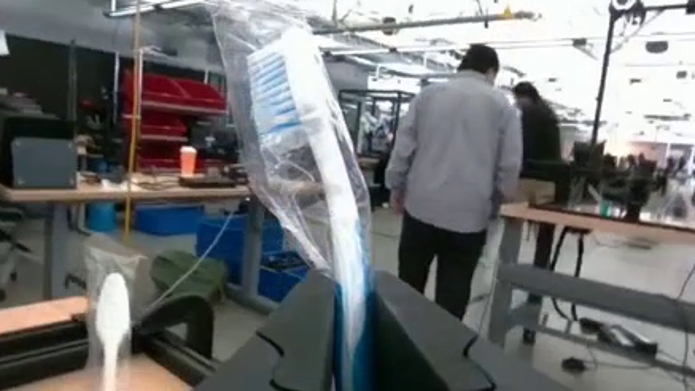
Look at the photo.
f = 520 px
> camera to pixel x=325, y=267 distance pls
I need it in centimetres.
The depth is 10.1 cm.
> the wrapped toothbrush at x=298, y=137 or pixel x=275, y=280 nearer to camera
The wrapped toothbrush at x=298, y=137 is closest.
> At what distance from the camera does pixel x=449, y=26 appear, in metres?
5.364 m.
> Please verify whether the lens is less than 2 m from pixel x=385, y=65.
No.
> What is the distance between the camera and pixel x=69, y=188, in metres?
Its depth is about 1.877 m.
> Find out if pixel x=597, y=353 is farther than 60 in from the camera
Yes.
